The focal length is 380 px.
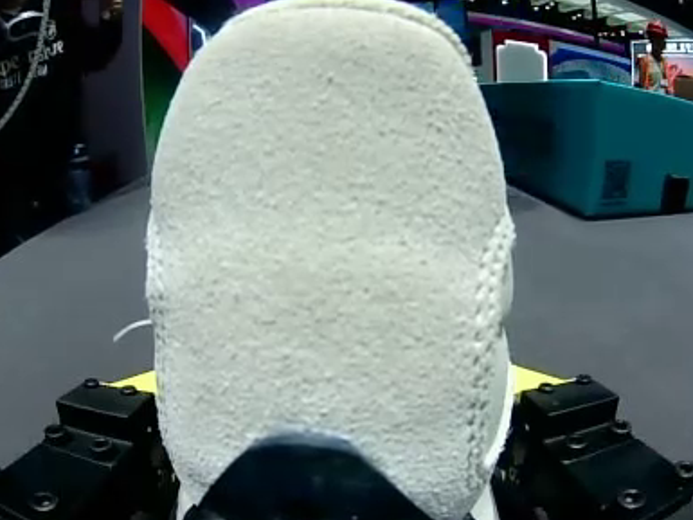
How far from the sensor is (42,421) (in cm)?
11.3

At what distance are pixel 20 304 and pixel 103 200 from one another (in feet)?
1.072

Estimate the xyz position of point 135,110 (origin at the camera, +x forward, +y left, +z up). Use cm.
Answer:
(355.9, 235.3, 162.5)

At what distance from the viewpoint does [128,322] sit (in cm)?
19.2

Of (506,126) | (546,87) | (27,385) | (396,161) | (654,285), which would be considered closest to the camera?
(396,161)

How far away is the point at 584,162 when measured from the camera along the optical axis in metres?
0.327

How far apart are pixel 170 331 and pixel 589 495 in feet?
0.241

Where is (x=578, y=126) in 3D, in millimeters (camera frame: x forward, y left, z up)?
(325, -242, 132)

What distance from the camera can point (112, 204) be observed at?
1.502ft

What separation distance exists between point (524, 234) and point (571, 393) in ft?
0.855

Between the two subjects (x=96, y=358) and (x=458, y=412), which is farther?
(x=96, y=358)

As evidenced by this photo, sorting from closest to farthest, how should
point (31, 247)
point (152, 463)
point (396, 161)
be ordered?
point (396, 161) < point (152, 463) < point (31, 247)

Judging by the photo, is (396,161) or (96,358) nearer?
(396,161)

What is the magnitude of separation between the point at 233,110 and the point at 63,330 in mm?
209

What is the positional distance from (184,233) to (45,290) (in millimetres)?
262

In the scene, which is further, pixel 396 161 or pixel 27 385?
pixel 27 385

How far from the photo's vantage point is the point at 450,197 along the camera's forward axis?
0.051m

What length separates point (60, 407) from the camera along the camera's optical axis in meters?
0.064

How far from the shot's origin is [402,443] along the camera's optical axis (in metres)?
0.051

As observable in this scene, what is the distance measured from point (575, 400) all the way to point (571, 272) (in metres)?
0.200

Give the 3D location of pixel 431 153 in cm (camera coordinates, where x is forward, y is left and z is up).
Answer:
(4.9, -1.1, 1.4)

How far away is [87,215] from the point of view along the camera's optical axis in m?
0.407

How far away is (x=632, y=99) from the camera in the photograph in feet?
0.917
